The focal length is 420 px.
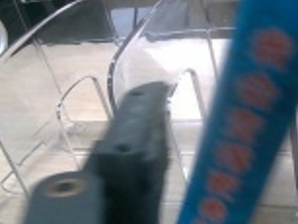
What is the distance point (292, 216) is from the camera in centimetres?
24.6

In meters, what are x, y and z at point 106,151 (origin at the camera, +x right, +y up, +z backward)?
(-0.007, -0.007, -0.077)

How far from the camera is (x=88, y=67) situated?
0.325m

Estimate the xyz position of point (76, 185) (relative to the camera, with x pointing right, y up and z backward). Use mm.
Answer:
(-11, -12, -72)

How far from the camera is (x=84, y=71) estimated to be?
32.3 centimetres

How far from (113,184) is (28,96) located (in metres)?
0.218

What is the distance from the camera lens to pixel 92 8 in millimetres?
313

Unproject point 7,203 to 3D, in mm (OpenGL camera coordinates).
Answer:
(-105, -68, -340)

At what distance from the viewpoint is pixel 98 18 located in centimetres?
31.9

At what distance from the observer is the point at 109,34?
32.9cm

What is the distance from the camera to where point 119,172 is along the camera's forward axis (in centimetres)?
7.6

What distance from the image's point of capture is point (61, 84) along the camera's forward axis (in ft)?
1.022

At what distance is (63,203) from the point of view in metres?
0.068
